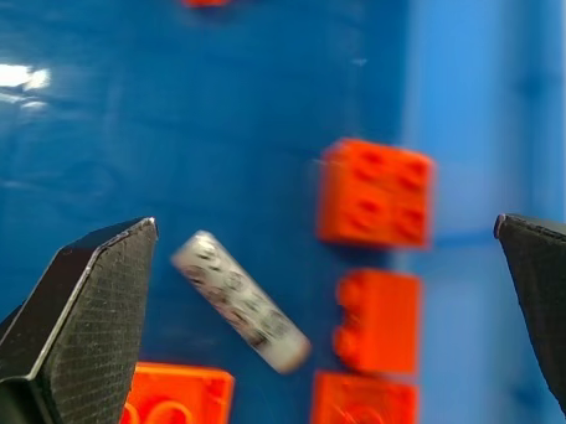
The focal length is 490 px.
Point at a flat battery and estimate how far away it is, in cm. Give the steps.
Position in the image: (238, 303)
Edge pixels: (186, 242), (300, 364)
Span in pixels = √((300 − 186)² + (364 − 242)²) = 167 px
True span ≈ 4.8 cm
Depth = focal length × true span ÷ span in pixels = 490 × 4.8 ÷ 167 = 14.1 cm
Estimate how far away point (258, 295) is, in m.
0.14
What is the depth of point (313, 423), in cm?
14.4
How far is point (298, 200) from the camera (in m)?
0.16
